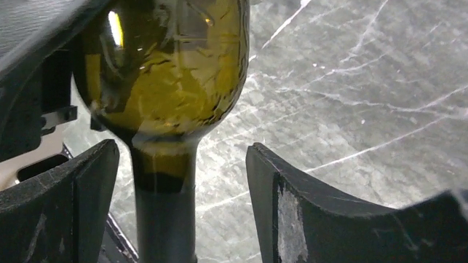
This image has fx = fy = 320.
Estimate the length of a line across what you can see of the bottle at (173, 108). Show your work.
Real span ≈ 5.6 cm
Endpoints: (85, 105), (230, 110)
Apparent span = √((230 − 85)² + (110 − 105)²) = 145 px
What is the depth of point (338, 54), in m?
0.411
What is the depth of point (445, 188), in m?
0.351
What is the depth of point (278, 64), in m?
0.434
